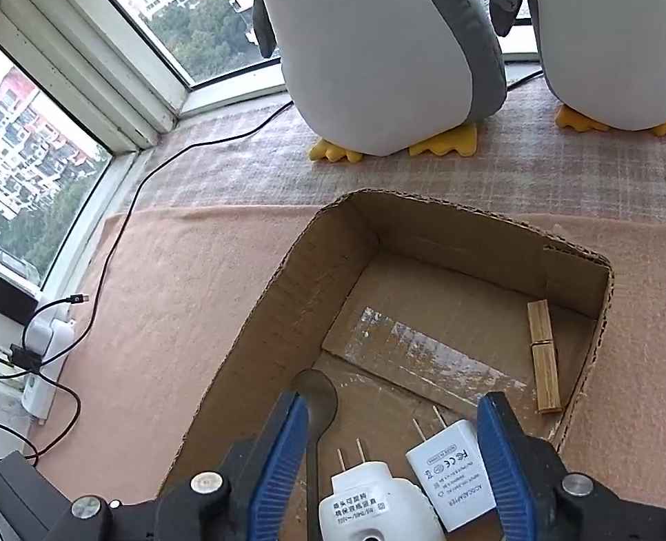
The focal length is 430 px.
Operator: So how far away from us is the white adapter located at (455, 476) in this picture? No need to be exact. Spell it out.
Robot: eighteen centimetres
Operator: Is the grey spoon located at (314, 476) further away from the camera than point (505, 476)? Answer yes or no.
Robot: yes
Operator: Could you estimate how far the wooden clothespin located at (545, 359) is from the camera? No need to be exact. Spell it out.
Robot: nineteen centimetres
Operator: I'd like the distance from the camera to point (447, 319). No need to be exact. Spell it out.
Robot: twenty-four centimetres
